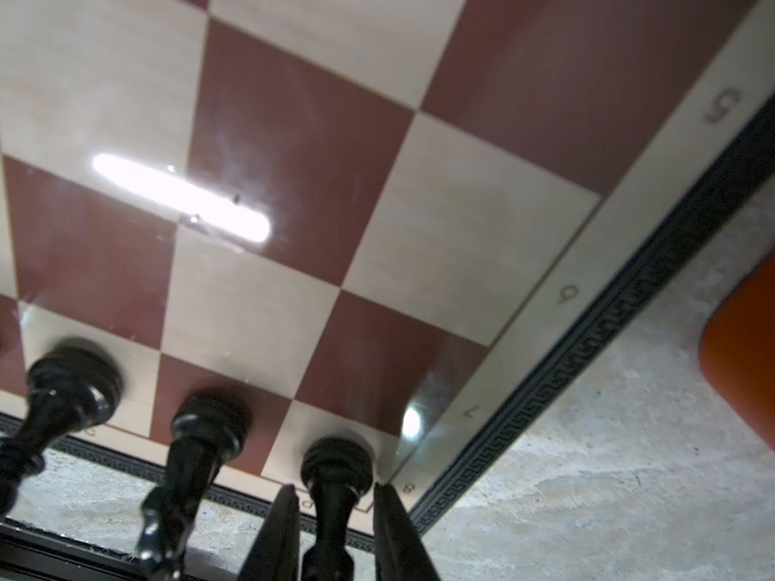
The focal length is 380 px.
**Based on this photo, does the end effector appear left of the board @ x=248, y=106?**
no

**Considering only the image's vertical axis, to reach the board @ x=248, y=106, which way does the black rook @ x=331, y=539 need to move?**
up

